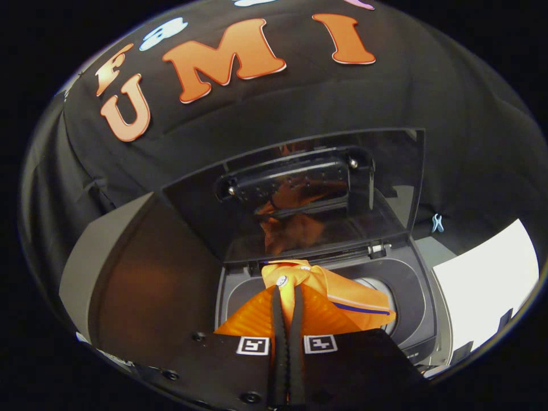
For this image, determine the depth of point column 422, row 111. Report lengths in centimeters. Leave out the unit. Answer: 47.9
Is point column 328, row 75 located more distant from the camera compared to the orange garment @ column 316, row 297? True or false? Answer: true
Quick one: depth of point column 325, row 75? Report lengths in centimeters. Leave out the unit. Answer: 44.8
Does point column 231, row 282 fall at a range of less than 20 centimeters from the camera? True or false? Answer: false
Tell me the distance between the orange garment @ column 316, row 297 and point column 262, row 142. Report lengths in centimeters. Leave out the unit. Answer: 64.2
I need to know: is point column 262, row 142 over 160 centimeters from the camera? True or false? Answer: false
